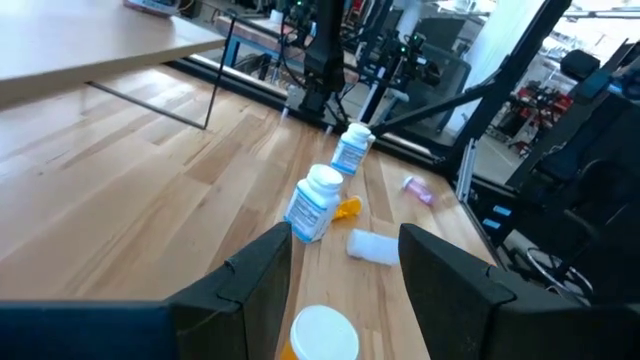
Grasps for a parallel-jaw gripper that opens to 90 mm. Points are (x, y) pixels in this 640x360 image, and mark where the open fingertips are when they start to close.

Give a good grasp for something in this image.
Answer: [[287, 182], [346, 209]]

